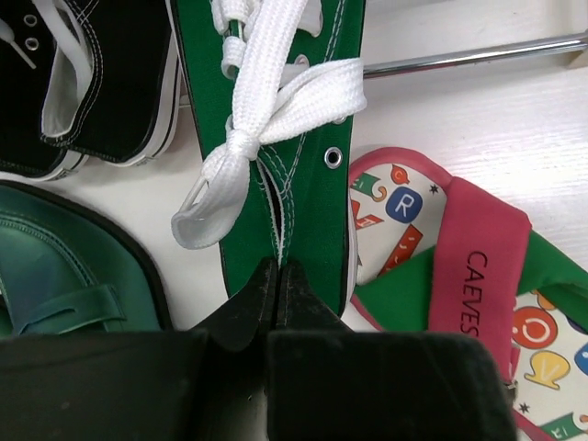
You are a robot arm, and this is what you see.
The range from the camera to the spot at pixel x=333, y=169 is 13.6 cm.
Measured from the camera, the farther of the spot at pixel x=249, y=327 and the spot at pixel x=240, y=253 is the spot at pixel x=240, y=253.
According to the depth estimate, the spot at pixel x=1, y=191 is 29.0 cm from the camera.
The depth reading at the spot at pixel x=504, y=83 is 24.8 cm.
